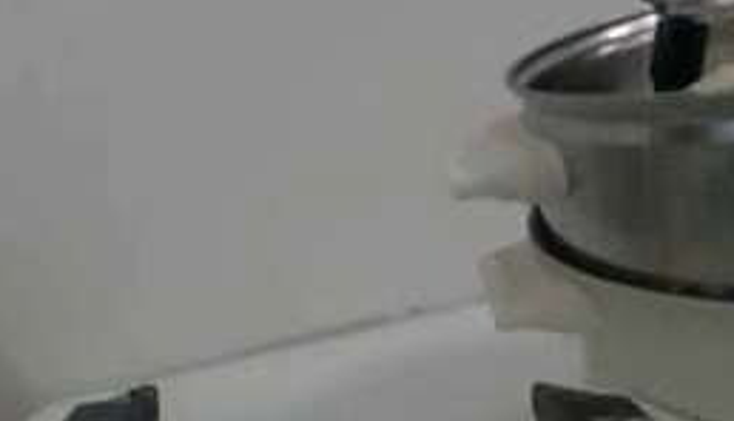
More than 150 centimeters between the camera and the spot at pixel (337,160)? Answer in JSON.
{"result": false}
Depth to the spot at pixel (266,374), please. (Unit: cm) Answer in JSON.
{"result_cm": 73.4}
How much is the distance from the spot at pixel (61,152) to the spot at pixel (294,396) (cm)? Answer in JSON.
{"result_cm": 26.8}
Find the distance between the spot at pixel (1,112) and the camera. (Unit: cm) Answer in JSON.
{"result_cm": 72.1}
State how much farther from the camera the spot at pixel (66,254) is than the spot at pixel (419,408). (Unit: cm) Answer in JSON.
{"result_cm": 12.8}
Any idea how far the spot at pixel (419,408) is from the spot at pixel (266,374) (cm)? Answer in JSON.
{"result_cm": 15.8}
What distance is the spot at pixel (294,396) from the camera at (cm)? Answer in JSON.
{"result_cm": 68.4}
